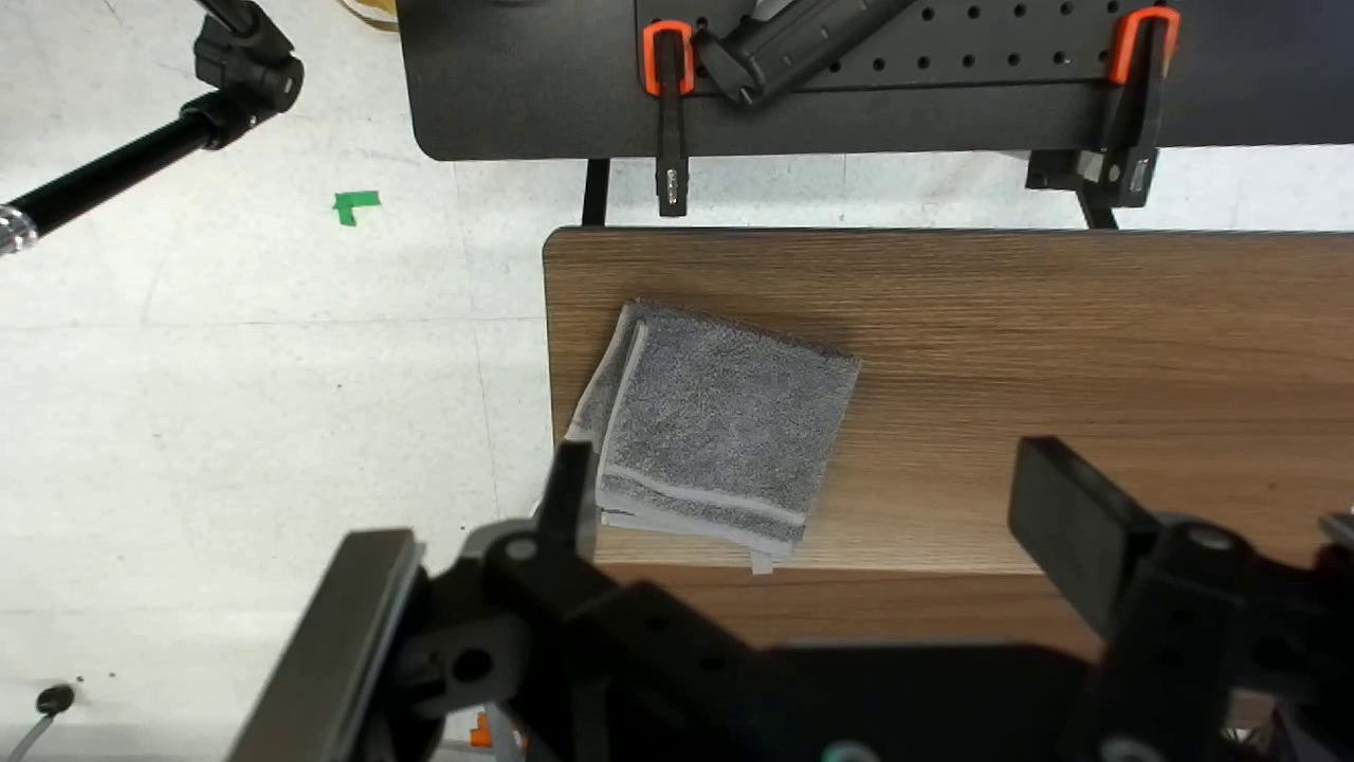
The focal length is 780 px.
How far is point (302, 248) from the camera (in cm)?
130.0
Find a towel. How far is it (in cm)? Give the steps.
Location: (712, 405)
Endpoints: (583, 396), (825, 468)
Apparent span = √((825 − 583)² + (468 − 396)²) = 252 px
True span ≈ 18.5 cm
Distance = focal length × true span ÷ apparent span = 780 × 18.5 ÷ 252 = 57.3 cm
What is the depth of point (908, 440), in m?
0.590
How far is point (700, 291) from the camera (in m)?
0.556
